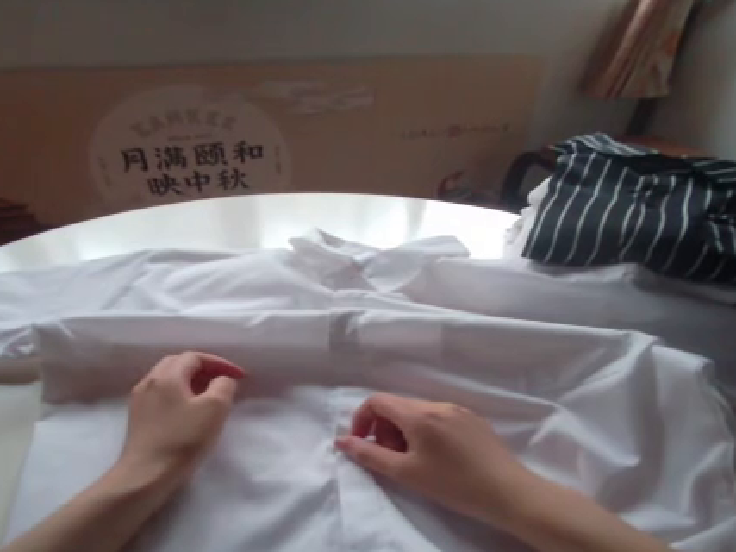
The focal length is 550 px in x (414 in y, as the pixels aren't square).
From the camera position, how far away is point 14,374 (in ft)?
1.235

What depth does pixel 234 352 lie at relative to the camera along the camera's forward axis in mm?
384

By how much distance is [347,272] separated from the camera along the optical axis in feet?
1.657

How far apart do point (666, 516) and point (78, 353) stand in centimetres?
39.3

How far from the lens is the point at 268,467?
0.309 metres

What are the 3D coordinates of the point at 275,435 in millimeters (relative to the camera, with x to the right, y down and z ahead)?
(-61, 138, 335)

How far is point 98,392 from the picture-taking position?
0.361 metres

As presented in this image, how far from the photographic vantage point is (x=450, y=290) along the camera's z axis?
0.473 meters

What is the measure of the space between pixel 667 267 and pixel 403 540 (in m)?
0.308

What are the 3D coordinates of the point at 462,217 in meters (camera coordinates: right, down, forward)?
(0.297, -0.234, 1.842)

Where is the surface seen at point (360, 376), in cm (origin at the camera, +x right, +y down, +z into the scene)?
(-0.6, 9.5, 37.5)

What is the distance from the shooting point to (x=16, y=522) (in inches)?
10.47

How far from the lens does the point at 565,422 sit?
0.319 m

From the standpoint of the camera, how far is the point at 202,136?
155.1 cm
